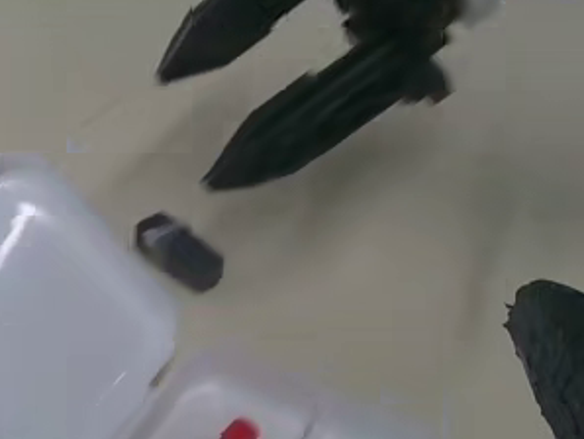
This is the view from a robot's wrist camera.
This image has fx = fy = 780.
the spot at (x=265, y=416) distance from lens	0.258 m
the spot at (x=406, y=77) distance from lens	0.261 m
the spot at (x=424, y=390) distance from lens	0.278 m
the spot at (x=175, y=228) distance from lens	0.308 m
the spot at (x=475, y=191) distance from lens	0.379 m
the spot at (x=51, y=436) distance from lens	0.220 m
